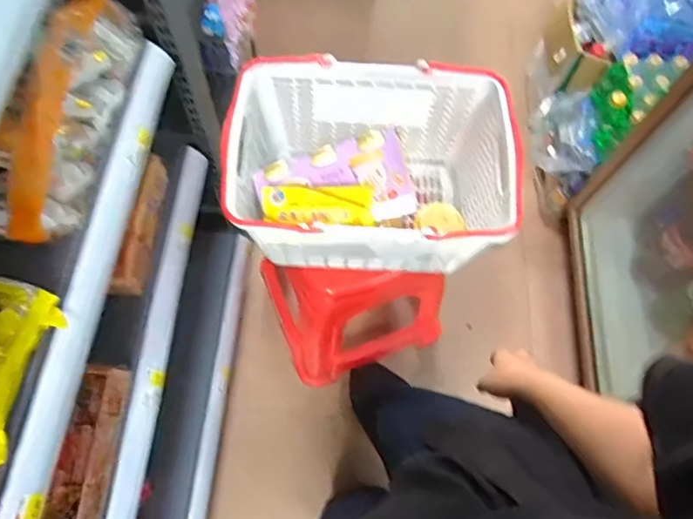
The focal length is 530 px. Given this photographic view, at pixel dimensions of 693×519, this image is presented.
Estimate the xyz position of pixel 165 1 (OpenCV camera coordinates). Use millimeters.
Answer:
(-249, -356, 737)

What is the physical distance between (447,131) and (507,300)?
67.5 centimetres

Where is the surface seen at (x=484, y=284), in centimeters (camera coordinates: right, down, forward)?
(39.1, 7.0, 149.1)

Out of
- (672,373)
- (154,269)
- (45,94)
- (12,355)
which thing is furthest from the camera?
(154,269)

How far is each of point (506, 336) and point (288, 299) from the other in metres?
0.65

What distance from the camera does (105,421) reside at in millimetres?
760

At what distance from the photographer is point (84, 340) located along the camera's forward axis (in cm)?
60.5

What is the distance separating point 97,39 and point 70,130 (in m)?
0.13

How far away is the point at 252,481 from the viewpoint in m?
1.26

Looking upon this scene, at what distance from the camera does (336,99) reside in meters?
0.94

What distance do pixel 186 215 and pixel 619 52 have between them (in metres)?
1.15

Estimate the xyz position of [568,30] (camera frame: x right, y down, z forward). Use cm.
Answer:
(59.4, -61.3, 140.1)

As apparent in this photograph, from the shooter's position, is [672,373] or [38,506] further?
[38,506]

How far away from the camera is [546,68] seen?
164.9 cm

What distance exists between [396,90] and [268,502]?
971mm

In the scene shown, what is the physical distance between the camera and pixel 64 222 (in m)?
0.59

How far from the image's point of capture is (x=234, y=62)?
41.08 inches

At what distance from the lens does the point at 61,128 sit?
60.3cm

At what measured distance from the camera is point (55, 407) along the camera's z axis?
22.67 inches

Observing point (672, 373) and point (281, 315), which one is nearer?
point (672, 373)

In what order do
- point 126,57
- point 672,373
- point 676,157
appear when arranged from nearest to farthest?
point 672,373 < point 126,57 < point 676,157

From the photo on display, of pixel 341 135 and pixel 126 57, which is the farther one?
pixel 341 135

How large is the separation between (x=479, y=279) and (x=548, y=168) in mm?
351
